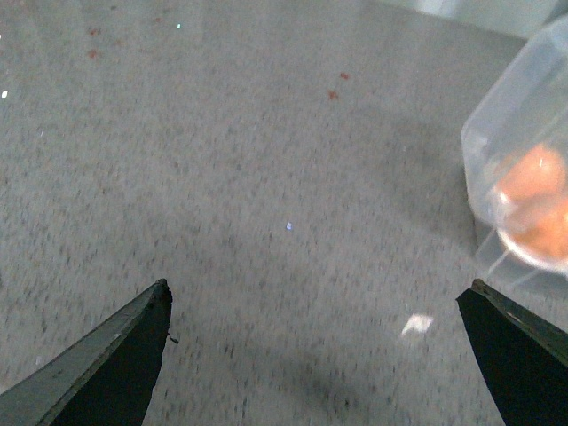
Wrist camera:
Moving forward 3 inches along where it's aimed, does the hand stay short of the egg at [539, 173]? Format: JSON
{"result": true}
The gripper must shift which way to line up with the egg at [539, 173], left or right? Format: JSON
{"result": "right"}
